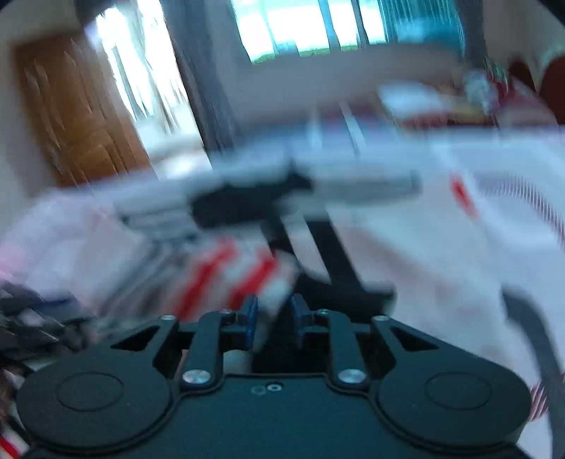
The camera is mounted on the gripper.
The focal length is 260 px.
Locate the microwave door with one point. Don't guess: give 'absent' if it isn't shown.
absent
Which object lies further away from the lens, the spot at pixel (x=412, y=226) or the wooden door? Don't guess: give 'absent' if it isn't shown.
The wooden door
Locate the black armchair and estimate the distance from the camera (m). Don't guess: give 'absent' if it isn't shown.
absent
